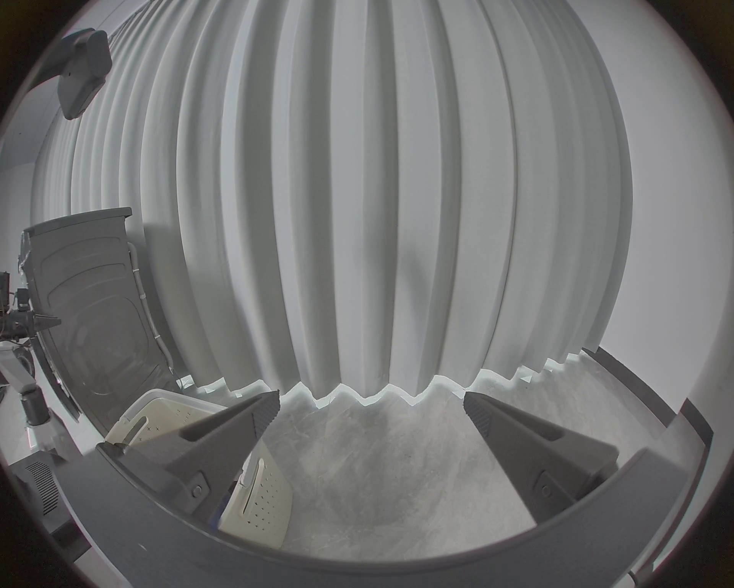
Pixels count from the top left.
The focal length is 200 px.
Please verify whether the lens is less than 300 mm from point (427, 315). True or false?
False.
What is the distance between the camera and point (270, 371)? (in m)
0.691 m.
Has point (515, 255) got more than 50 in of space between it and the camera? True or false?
False.
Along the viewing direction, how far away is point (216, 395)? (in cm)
72.2 cm.
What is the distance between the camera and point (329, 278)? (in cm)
63.4 cm.
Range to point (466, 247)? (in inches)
24.4 in.
